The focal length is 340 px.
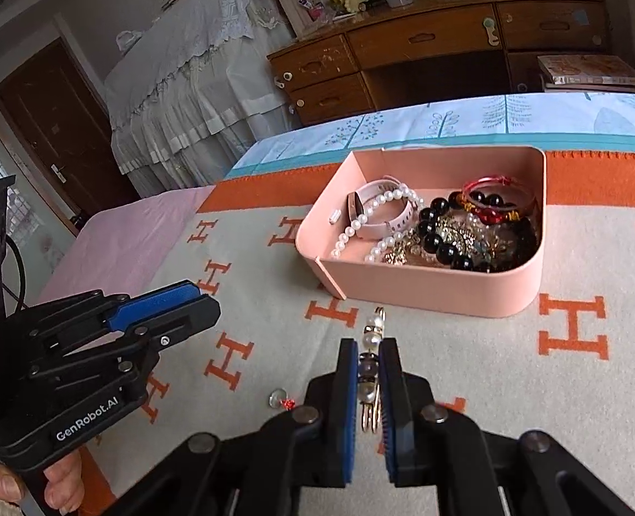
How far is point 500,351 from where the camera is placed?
17.3 centimetres

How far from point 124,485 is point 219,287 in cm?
23.9

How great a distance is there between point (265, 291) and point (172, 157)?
1673 millimetres

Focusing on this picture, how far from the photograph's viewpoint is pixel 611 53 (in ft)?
1.777

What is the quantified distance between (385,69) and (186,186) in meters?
1.269

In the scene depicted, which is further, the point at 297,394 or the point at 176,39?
the point at 176,39

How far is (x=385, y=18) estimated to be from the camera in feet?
2.768

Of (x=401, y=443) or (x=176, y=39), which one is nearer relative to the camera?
(x=401, y=443)

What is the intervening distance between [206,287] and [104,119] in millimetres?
3347

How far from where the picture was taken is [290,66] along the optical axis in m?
1.121

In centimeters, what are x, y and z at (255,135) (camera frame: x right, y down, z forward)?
(-27.2, -50.8, 133.0)

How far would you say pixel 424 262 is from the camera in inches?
9.43

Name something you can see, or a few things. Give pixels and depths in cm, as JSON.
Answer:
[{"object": "red stone", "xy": [279, 399], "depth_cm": 22.5}, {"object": "box", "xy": [443, 286], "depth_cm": 18.6}]

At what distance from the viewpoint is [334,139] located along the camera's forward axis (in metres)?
0.466

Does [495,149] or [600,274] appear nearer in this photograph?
[600,274]

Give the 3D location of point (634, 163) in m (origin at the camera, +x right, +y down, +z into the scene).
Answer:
(0.283, -0.089, 0.193)

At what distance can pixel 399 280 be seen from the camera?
204 mm

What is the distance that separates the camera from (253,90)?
1247 millimetres
